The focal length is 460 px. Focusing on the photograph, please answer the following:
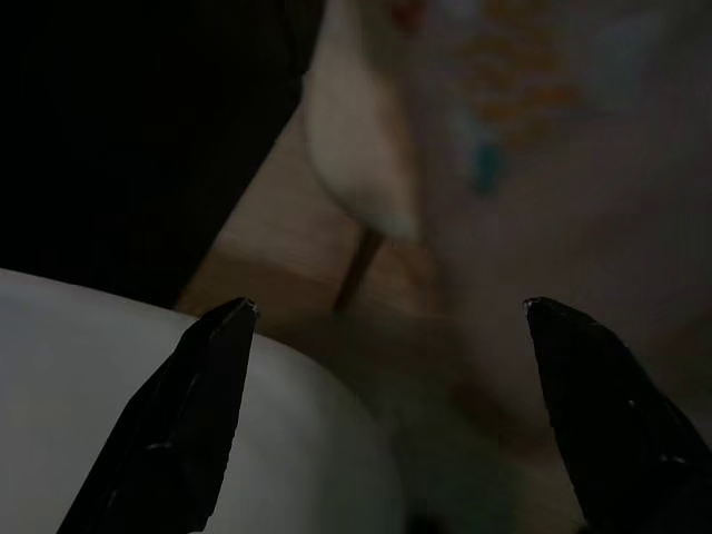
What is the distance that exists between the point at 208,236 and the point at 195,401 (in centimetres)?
78.8

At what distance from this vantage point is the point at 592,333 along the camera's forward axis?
0.088 metres

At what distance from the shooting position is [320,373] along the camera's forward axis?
256 millimetres

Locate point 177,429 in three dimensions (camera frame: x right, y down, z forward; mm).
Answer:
(-28, 26, 70)

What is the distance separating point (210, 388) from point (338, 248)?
762 mm

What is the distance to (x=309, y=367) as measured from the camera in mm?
255

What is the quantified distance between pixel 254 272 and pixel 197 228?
12.7 cm

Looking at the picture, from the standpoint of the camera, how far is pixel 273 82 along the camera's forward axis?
836mm

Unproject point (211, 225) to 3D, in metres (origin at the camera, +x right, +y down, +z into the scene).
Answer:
(-0.268, -0.074, 0.821)

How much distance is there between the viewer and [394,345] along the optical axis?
813mm

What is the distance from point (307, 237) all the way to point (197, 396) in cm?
78.3

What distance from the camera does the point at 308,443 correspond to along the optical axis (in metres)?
0.231

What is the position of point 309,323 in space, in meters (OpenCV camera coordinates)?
(-0.090, 0.103, 0.817)

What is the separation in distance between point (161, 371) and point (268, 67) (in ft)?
2.744

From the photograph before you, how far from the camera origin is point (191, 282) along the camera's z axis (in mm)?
836

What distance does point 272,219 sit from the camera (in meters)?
0.869

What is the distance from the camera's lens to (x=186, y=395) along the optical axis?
0.075 meters
